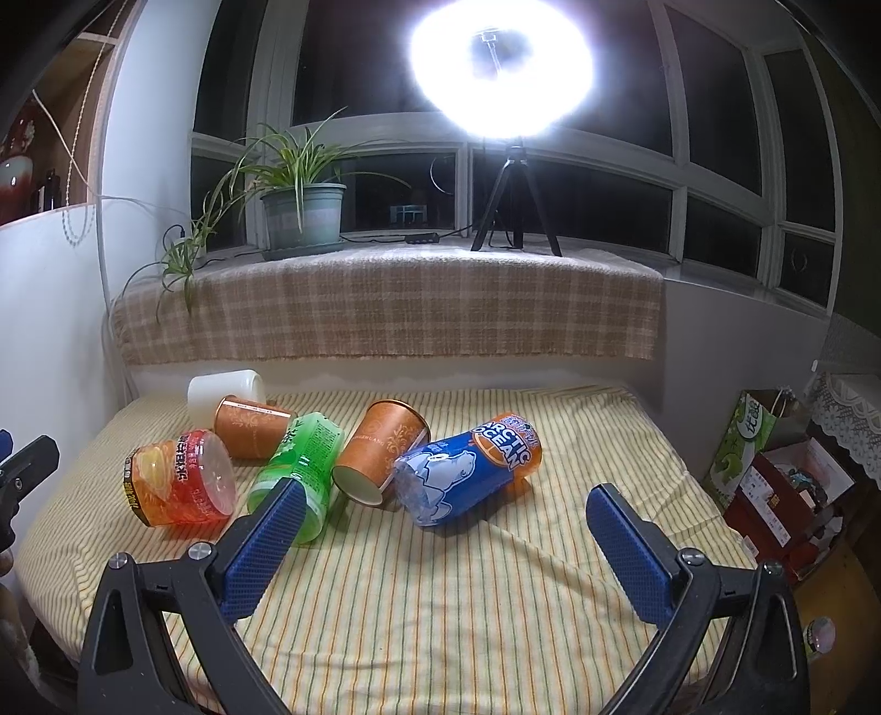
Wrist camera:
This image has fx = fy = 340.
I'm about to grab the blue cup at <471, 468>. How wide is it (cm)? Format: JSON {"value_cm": 6.0}
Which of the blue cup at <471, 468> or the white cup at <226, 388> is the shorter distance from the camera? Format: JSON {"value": "blue cup"}
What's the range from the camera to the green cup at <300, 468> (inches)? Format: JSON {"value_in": 9.7}
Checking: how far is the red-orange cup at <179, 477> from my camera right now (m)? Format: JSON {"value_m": 0.205}
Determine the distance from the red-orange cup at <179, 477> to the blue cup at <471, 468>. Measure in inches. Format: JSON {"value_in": 9.5}
